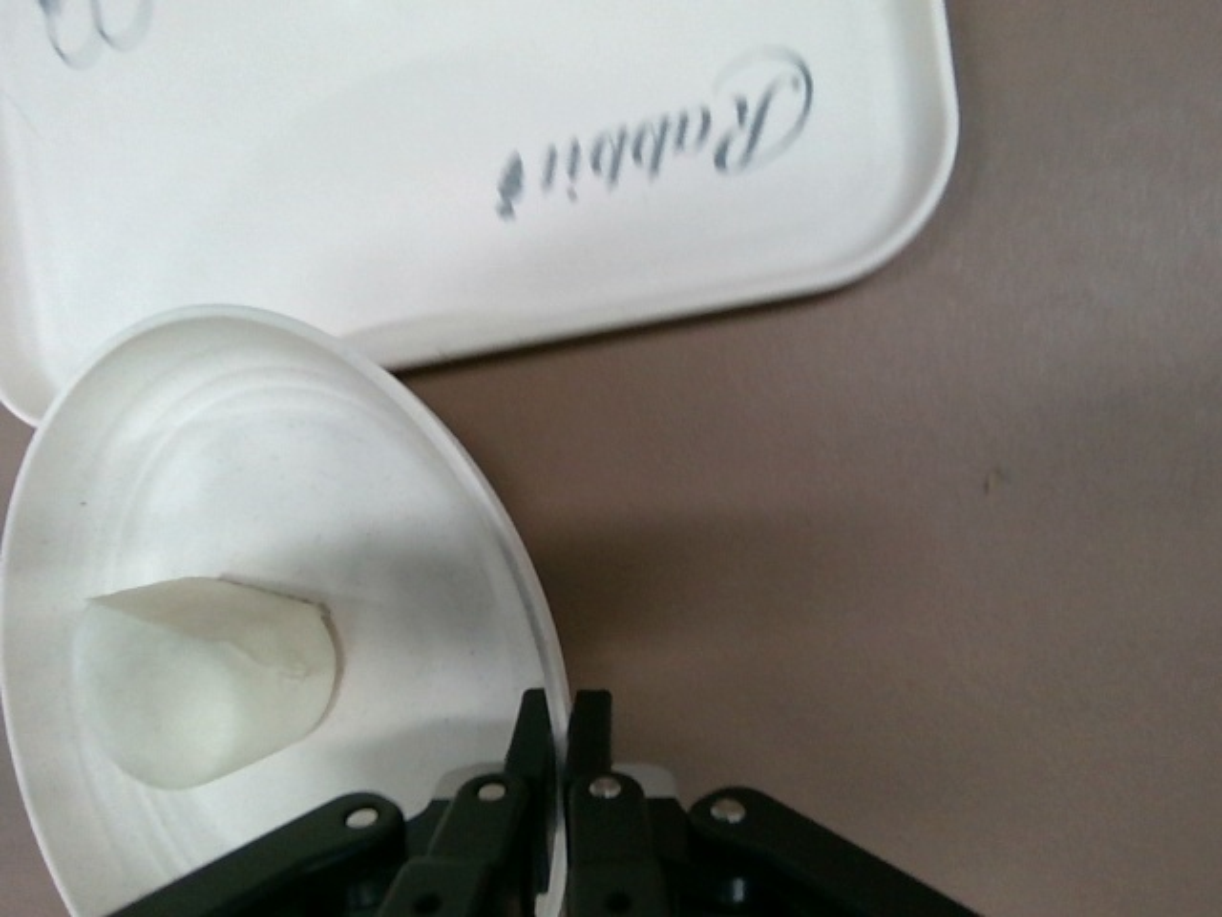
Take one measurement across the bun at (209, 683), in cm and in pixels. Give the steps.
True size ~ 4.9 cm
Edges: (183, 577), (232, 772)
Size in the image = sqrt((232 - 183)**2 + (772 - 577)**2) = 201 px
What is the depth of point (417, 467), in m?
0.17
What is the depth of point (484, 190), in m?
0.20
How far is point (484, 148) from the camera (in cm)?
20.0
